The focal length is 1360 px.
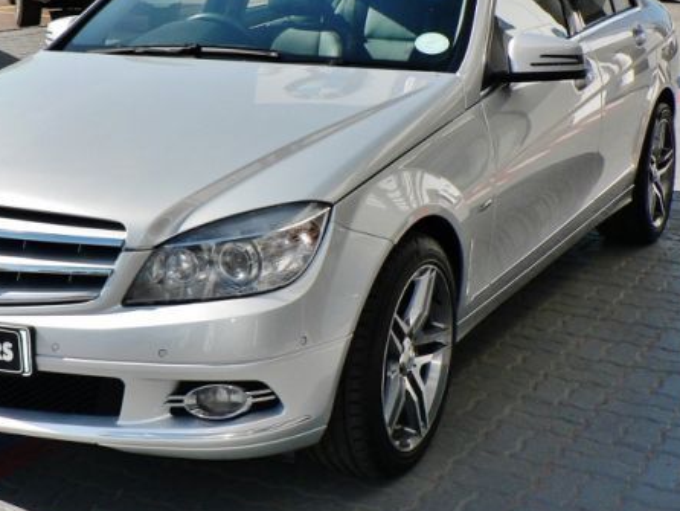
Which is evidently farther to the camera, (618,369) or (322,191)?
(618,369)

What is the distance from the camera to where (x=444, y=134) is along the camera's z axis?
4.06 meters

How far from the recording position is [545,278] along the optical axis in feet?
20.0

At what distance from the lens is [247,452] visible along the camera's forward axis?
3.42 meters

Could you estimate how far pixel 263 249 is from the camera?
11.1 feet

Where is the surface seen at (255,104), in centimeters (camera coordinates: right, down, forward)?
(-25, -45, 404)

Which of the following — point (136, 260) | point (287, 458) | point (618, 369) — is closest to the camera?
point (136, 260)

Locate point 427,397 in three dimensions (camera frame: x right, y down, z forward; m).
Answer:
(0.26, 0.42, 4.04)

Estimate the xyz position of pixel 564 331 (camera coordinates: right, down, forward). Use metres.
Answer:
(0.88, 0.30, 5.39)

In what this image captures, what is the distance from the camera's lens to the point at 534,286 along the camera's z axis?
19.6ft

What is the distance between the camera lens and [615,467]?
163 inches

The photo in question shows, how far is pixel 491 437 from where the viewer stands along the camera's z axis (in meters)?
4.33

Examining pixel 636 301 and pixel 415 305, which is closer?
pixel 415 305

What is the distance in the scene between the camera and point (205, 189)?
3454 millimetres

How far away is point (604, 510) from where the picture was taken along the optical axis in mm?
3852

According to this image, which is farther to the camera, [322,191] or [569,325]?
[569,325]

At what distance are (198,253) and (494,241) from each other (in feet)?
4.52

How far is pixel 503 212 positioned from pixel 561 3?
4.24 feet

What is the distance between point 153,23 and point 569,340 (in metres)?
1.98

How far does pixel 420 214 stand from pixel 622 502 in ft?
3.26

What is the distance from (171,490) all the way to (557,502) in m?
1.09

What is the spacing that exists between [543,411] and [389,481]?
2.79ft

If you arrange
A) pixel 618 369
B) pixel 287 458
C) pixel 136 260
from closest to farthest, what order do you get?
1. pixel 136 260
2. pixel 287 458
3. pixel 618 369
